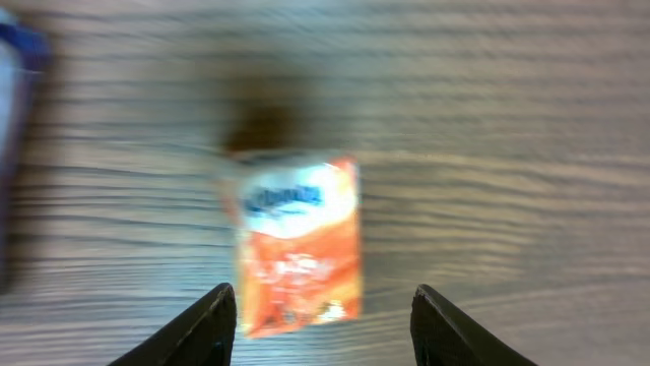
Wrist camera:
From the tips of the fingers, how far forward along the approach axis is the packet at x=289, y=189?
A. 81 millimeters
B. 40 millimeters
B. 40 millimeters
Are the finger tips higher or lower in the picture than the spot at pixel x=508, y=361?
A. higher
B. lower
A. higher
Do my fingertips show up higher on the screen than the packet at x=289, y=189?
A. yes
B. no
B. no
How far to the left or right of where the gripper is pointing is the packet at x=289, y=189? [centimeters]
1.2 centimeters to the left
